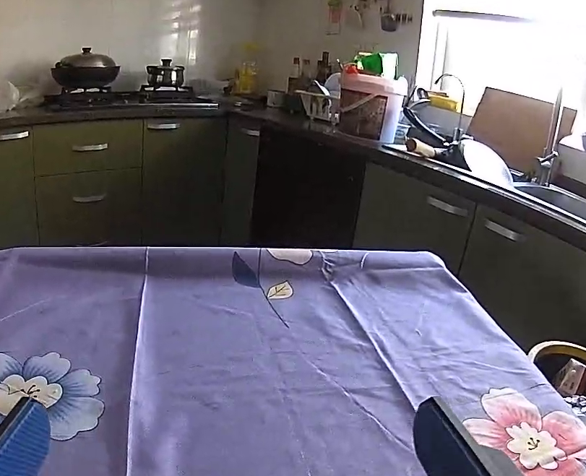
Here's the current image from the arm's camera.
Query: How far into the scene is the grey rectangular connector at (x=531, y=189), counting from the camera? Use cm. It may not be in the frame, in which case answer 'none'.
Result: none
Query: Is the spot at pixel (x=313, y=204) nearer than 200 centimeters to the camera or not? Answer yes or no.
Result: Yes.
